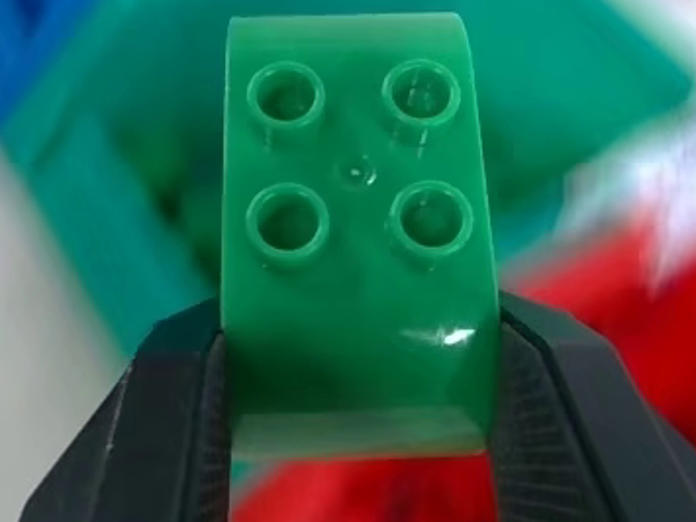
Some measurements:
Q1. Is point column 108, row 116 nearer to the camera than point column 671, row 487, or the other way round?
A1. Point column 671, row 487.

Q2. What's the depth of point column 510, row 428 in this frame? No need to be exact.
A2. 8 centimetres.

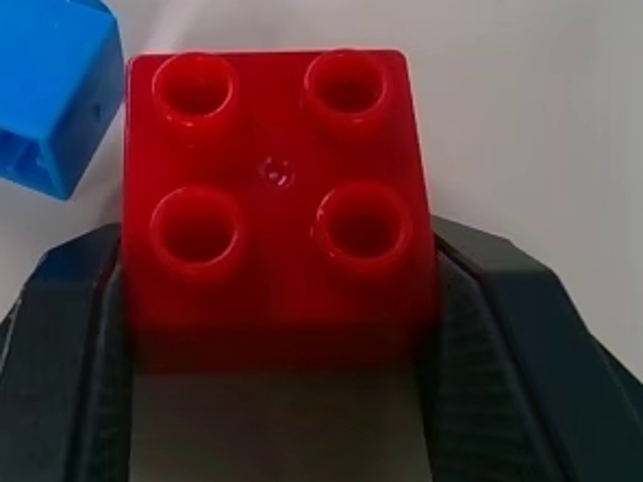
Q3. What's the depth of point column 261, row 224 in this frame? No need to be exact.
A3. 8 centimetres.

